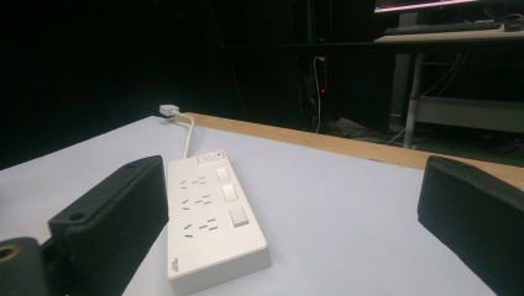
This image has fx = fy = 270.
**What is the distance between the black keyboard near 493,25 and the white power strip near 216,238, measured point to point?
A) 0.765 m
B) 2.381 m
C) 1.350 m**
C

